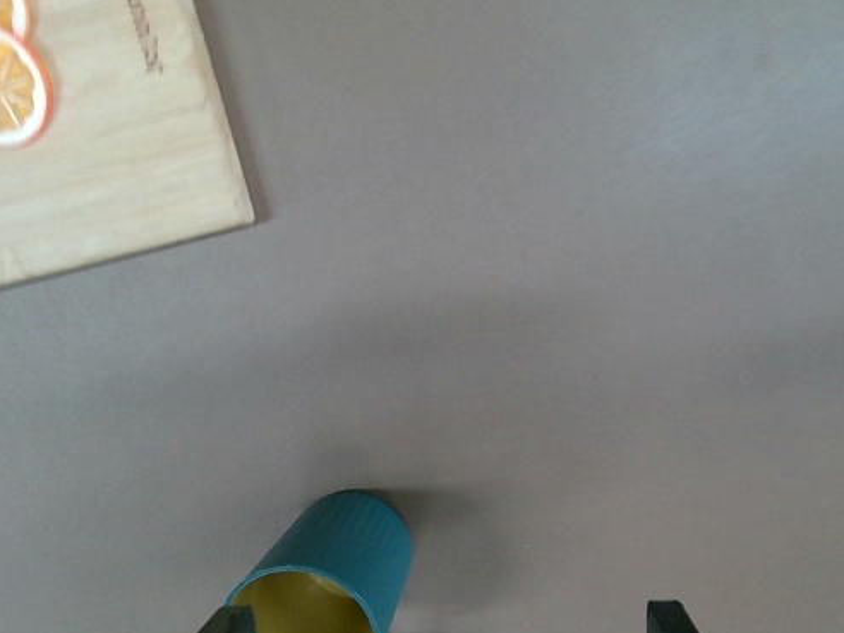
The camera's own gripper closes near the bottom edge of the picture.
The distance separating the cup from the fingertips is 174 mm.
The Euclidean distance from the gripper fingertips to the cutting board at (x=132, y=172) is 323 mm.
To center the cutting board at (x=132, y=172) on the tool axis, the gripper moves 187 mm left and 146 mm up.
